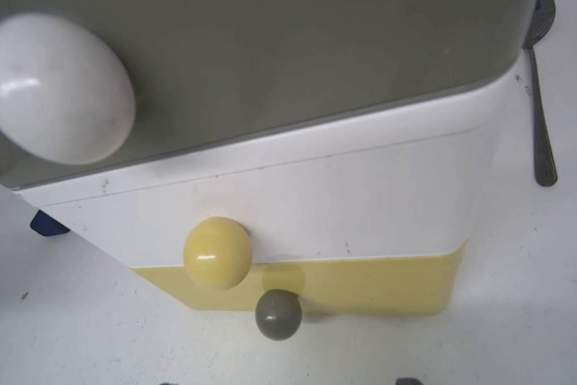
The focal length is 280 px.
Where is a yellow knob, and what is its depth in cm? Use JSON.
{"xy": [216, 253], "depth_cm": 11.2}
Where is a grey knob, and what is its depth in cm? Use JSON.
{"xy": [278, 315], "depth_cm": 16.1}
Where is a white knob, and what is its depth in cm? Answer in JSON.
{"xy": [54, 89], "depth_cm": 5.7}
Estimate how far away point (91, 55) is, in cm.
6.1
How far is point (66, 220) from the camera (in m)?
0.14
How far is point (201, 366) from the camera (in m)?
0.21
